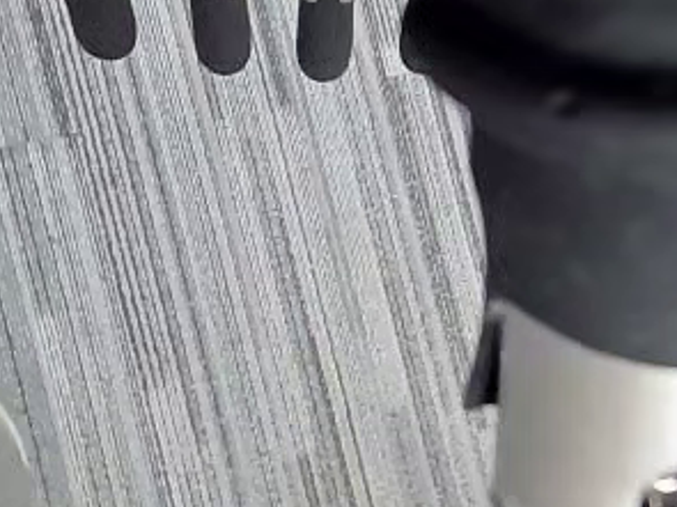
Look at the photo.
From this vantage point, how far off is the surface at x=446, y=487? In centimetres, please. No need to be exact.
roughly 72 centimetres
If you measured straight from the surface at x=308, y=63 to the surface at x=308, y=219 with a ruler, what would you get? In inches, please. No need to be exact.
roughly 19 inches
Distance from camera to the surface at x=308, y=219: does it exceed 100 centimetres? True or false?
false
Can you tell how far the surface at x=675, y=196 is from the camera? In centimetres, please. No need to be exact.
roughly 5 centimetres
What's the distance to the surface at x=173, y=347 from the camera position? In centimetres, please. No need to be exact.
roughly 60 centimetres
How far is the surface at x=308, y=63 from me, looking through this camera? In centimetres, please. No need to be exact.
roughly 19 centimetres
